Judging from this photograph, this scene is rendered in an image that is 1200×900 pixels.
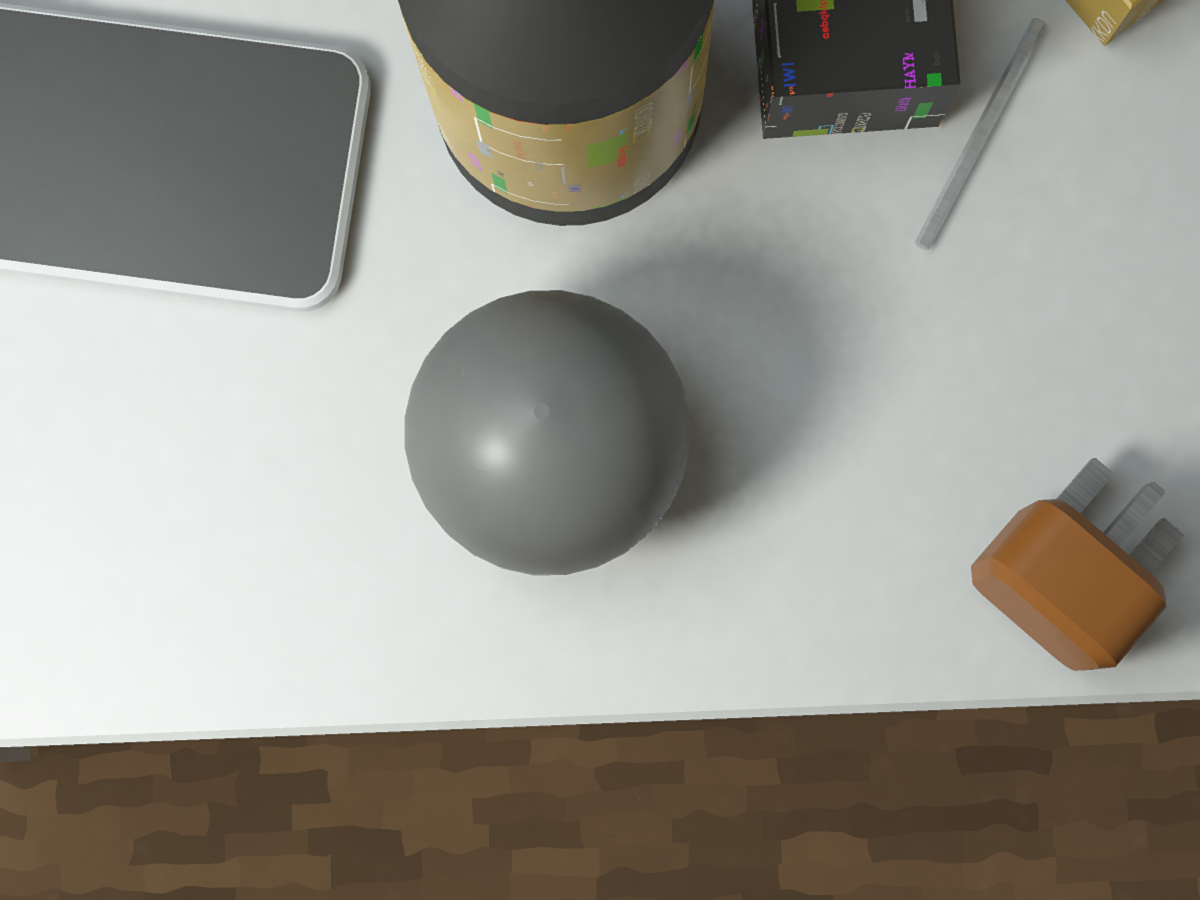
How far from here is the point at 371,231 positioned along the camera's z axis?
0.52 meters

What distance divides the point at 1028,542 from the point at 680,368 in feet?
0.33

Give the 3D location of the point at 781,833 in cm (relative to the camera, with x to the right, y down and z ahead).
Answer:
(12.0, 25.3, 135.0)

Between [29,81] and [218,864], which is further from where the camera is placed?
[218,864]

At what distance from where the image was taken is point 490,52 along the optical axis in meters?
0.41

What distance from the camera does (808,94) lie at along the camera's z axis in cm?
48.5

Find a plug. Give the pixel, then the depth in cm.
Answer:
(1078,573), 46.4 cm

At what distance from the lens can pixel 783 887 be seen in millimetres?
1345

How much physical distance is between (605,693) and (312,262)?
12.9 centimetres

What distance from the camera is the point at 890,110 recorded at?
1.648 ft

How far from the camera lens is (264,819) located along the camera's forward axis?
4.448 ft

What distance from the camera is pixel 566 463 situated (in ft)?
1.46

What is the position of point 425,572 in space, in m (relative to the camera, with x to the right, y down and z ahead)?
(-0.043, 0.030, 0.508)

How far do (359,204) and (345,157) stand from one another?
13 mm

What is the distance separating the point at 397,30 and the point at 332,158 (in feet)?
0.13

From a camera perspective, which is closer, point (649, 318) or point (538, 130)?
point (538, 130)

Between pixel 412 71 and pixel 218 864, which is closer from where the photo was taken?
pixel 412 71

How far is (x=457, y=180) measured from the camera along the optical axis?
52.1 cm
